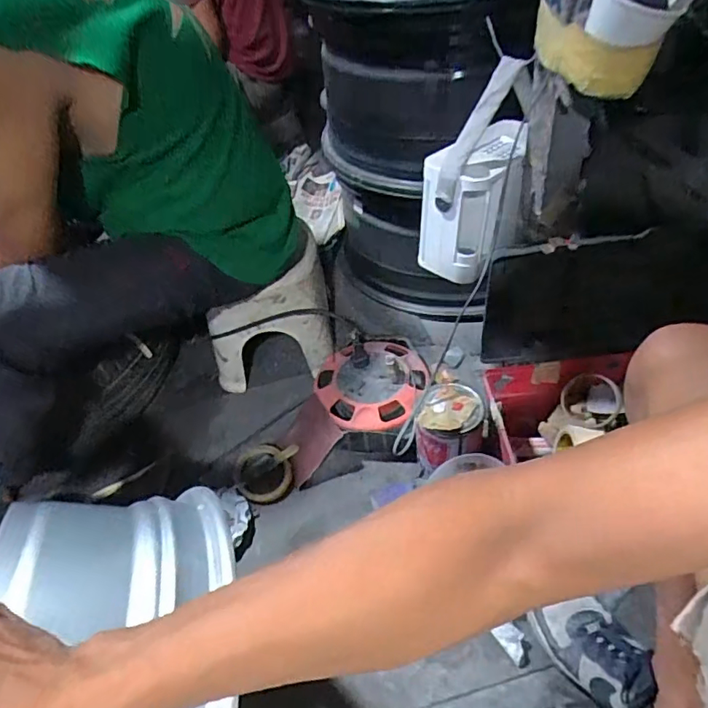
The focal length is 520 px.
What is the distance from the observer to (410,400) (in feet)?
2.852

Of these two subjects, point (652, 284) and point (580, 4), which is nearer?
point (580, 4)

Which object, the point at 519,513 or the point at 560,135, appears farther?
the point at 560,135

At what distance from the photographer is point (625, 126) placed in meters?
1.171

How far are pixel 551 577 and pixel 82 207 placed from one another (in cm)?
73.8

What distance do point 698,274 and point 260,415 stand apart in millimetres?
756

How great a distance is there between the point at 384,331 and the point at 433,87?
1.484 feet

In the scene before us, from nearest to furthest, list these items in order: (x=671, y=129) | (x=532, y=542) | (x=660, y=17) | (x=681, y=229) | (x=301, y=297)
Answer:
(x=532, y=542) → (x=660, y=17) → (x=681, y=229) → (x=301, y=297) → (x=671, y=129)

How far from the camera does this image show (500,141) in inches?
26.74

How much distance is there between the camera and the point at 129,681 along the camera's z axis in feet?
0.820

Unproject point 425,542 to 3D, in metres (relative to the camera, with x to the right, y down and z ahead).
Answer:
(0.037, 0.099, 0.275)

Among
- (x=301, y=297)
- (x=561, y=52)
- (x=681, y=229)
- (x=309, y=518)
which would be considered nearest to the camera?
(x=561, y=52)

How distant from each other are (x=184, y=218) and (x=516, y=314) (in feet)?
1.662

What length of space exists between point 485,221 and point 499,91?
152mm

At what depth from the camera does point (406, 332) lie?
1.088 m

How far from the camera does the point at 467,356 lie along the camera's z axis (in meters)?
1.035

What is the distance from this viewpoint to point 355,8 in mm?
762

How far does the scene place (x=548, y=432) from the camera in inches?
33.39

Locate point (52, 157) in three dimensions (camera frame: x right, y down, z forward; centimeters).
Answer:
(-36.0, -23.5, 62.6)

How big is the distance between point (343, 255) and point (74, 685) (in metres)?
0.995

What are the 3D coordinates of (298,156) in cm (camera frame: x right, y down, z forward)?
(-14.4, -50.8, 135.0)

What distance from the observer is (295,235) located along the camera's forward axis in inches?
35.28

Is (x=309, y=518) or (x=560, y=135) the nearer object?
(x=560, y=135)
